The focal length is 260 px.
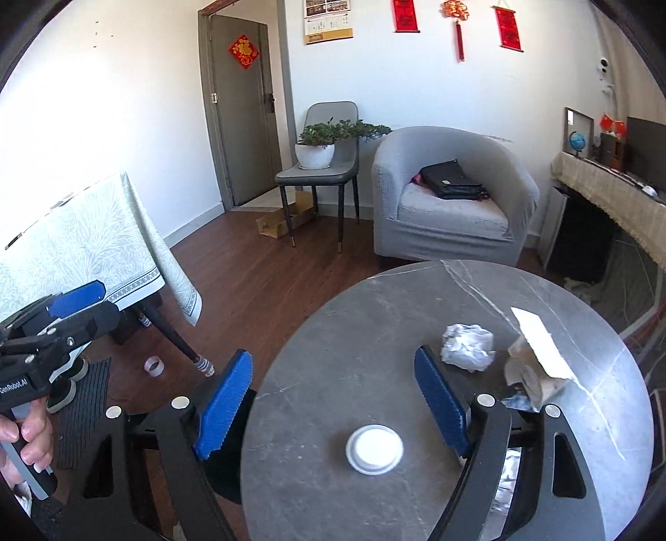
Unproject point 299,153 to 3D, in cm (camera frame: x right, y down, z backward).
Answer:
(-17.9, -69.8, -127.6)

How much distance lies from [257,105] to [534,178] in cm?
249.6

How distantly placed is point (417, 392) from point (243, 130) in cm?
259.6

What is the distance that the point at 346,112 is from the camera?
1289 mm

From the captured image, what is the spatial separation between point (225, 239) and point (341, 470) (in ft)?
5.878

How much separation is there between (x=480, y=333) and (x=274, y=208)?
2.120 meters

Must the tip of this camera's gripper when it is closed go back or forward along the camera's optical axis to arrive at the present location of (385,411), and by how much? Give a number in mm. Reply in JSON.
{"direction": "forward", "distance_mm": 58}

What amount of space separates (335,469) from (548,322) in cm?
29.7

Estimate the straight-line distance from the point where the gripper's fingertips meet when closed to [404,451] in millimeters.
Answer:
111

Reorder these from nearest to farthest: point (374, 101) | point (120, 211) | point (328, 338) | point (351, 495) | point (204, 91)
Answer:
point (351, 495) < point (328, 338) < point (120, 211) < point (374, 101) < point (204, 91)

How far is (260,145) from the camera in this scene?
7.587 ft

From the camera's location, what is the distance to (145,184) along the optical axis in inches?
55.28

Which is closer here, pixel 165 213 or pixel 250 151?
pixel 165 213

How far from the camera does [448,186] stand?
1.019 metres

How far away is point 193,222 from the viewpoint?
1.916 meters

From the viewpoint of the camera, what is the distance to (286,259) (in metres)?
1.399

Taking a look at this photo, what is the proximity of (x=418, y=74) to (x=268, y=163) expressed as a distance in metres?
1.872

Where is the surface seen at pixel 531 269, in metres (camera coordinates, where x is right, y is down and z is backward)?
(1.150, -0.063, -1.146)

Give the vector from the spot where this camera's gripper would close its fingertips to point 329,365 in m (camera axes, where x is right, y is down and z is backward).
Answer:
(-0.004, 0.043, -0.102)

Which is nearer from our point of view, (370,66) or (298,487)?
(298,487)

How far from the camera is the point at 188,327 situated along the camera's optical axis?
1012 millimetres

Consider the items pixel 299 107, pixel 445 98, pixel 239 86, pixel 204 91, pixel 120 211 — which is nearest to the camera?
pixel 120 211

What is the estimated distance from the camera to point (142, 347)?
2.977 feet

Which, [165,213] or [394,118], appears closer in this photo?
[394,118]

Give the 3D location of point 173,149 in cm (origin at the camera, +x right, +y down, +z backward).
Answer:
(-124.8, -103.2, -152.1)

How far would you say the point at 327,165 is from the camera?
4.358 ft

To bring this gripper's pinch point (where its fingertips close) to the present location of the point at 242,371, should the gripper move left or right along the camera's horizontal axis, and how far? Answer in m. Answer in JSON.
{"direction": "left", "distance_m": 0.039}
